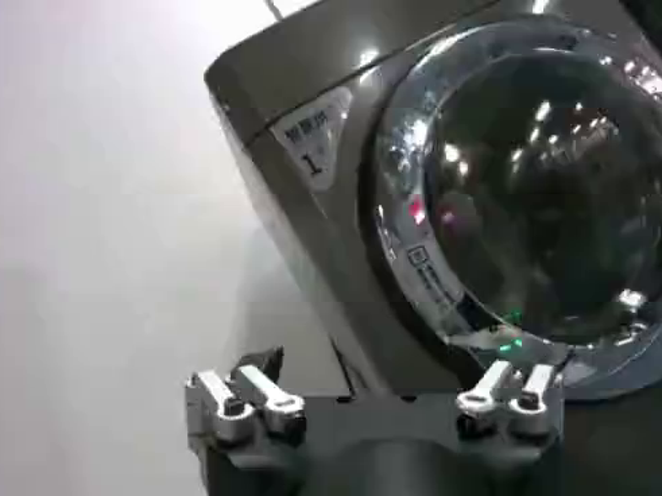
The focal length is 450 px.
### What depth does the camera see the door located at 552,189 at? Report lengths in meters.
0.646 metres

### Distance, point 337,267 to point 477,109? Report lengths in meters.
0.317 metres

